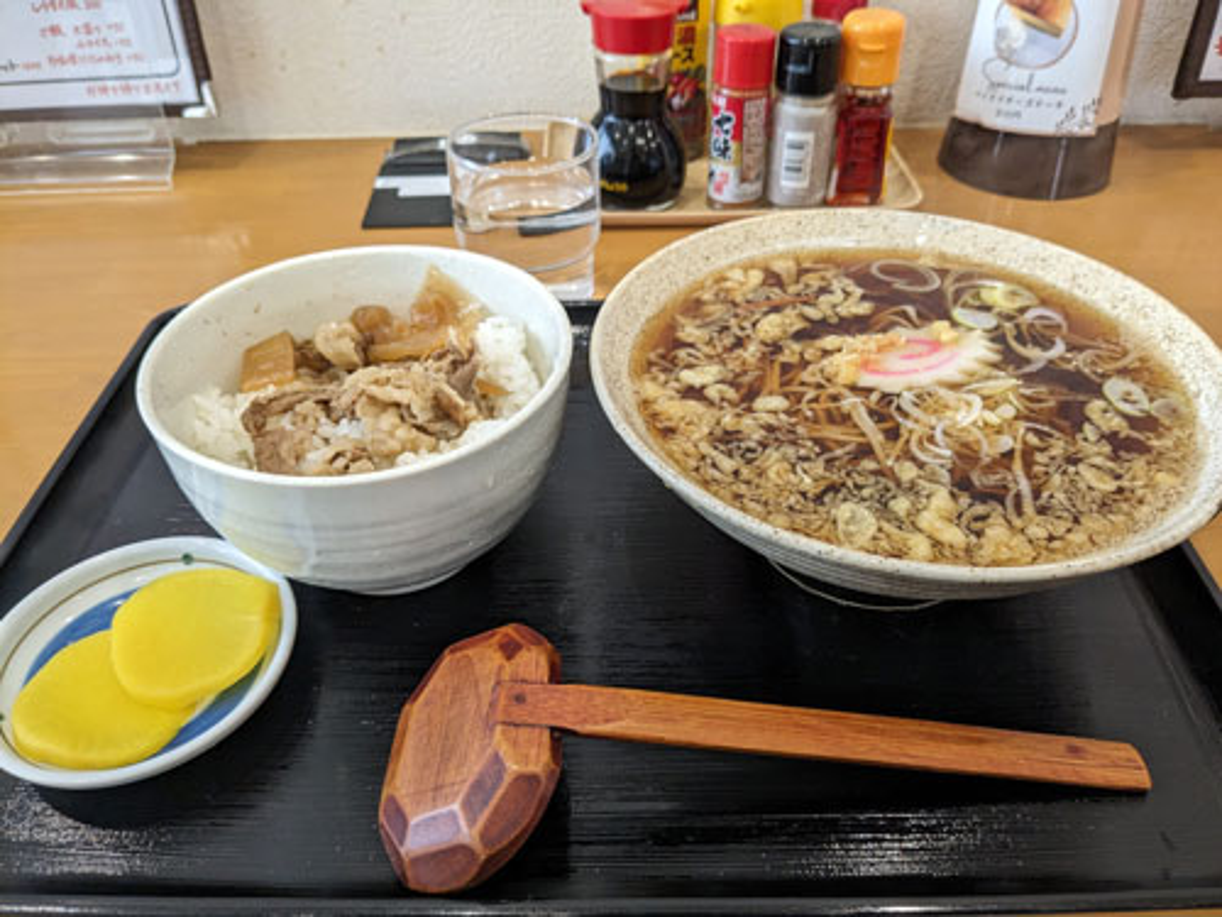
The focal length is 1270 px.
[request] Estimate the real-world distance between the white ceramic bowl at (358, 504) and the glass of water at (529, 196). Use a full sentence.
[reply] The vector from the white ceramic bowl at (358, 504) to the glass of water at (529, 196) has a length of 27.4cm.
[request] How far is the condiment bottle at (802, 113) to the yellow pickled radish slice at (89, 712)? Reply in plain English.
[reply] Straight-line distance, the condiment bottle at (802, 113) to the yellow pickled radish slice at (89, 712): 43.1cm.
[request] i need the depth for the white ceramic bowl at (358, 504)
Use a full sentence.
[reply] From the viewpoint of this photo, the white ceramic bowl at (358, 504) is 38.4cm away.
[request] I'm trying to figure out if the glass of water at (529, 196) or the soba noodle bowl at (917, 409) is closer to the camera. Which? Use a full sentence.
[reply] Between the soba noodle bowl at (917, 409) and the glass of water at (529, 196), the nearer to the camera turns out to be the soba noodle bowl.
[request] ok so the condiment bottle at (802, 113) and the yellow pickled radish slice at (89, 712), which one is further away from the camera in this shot
Use a full sentence.
[reply] Of the condiment bottle at (802, 113) and the yellow pickled radish slice at (89, 712), the one with the larger depth is the condiment bottle.
